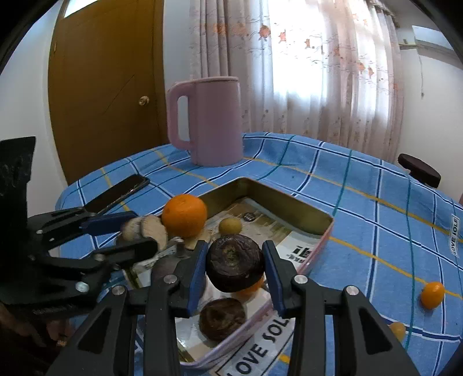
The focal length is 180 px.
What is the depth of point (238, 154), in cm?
43.5
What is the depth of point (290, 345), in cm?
10.4
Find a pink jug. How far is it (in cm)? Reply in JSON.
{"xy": [214, 101], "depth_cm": 34.5}
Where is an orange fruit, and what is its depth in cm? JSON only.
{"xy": [184, 217], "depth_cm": 16.8}
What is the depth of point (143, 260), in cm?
11.7
